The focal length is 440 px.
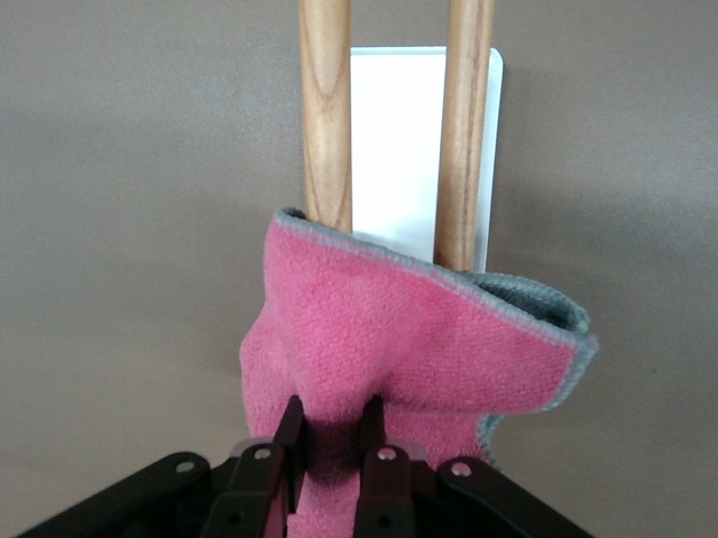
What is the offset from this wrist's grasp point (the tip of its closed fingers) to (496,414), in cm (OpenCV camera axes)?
(6.1, -0.9, 0.1)

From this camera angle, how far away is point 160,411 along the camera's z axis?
1.037 ft

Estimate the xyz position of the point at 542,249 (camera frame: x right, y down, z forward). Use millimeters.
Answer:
(107, -15, 259)

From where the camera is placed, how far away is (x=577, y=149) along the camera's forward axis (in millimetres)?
243

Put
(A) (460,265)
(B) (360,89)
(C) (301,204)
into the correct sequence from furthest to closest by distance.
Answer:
(C) (301,204), (B) (360,89), (A) (460,265)

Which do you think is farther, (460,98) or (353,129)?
(353,129)

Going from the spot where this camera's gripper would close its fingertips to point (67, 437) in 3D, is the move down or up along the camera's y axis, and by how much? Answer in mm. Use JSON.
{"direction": "down", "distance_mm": 64}

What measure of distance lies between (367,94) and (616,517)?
323 millimetres

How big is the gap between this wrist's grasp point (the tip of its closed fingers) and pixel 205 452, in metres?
0.202

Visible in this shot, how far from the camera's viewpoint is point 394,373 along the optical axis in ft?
0.505

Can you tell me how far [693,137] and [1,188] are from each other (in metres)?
0.424

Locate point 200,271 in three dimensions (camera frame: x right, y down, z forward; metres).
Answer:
(-0.107, -0.001, 0.286)

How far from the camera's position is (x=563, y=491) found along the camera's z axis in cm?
29.7

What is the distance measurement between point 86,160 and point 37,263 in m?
0.084

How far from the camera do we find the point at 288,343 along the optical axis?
5.78 inches

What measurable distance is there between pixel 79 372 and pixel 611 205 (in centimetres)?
37.4

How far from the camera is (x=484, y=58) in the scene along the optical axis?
0.141m

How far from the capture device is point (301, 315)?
0.141 meters

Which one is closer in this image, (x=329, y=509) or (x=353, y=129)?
(x=329, y=509)

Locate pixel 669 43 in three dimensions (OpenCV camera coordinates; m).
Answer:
(0.160, -0.121, 0.225)

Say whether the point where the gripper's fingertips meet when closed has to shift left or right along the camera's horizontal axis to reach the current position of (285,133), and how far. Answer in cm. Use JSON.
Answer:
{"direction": "left", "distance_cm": 3.5}

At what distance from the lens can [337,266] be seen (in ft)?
0.451

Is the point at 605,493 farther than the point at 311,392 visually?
Yes

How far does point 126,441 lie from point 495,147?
33.2cm

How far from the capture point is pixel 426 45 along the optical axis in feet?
0.775

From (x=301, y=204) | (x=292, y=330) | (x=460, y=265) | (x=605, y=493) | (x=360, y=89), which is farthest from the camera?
(x=605, y=493)

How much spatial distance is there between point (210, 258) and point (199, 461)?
18.8cm
